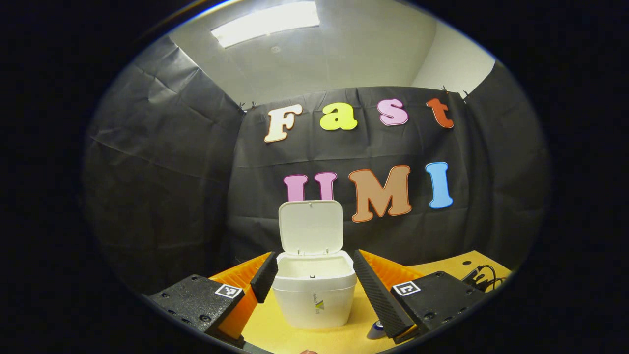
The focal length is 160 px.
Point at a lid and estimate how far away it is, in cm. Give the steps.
Pixel: (311, 218)
Edge pixels: (279, 229), (342, 226)
Apparent size = √((342 - 279)² + (229 - 226)²) = 63 px
True size ≈ 18.9 cm
Depth = focal length · true size / apparent size = 160 · 18.9 / 63 = 48.0 cm
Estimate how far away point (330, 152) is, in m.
0.857
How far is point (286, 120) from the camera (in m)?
0.972
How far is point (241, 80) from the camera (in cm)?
153.4
